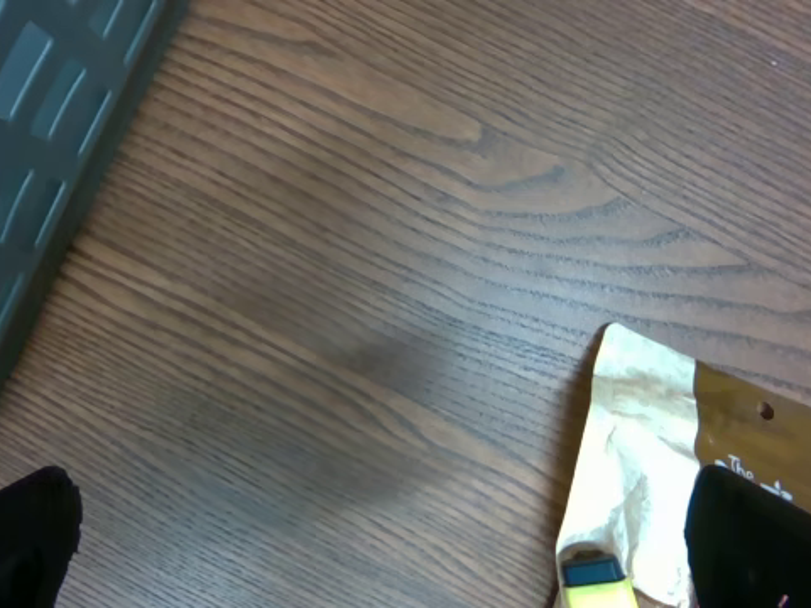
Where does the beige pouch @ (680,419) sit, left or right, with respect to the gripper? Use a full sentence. For alignment with the beige pouch @ (680,419), the direction of travel is right.
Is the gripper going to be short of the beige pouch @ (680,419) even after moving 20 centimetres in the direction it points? no
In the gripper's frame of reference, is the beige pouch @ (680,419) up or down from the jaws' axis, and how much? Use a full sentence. In the tool frame, the vertical correction needed to align with the beige pouch @ (680,419) is 7.0 centimetres down.
